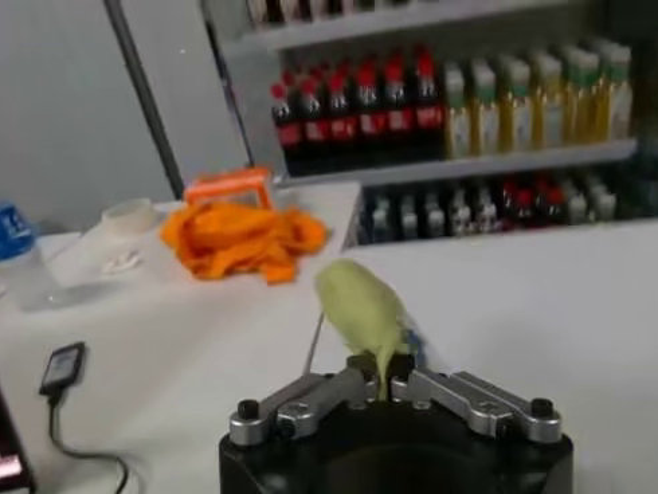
Operator: The cloth near (226, 236), length end to end?
Robot: 242 millimetres
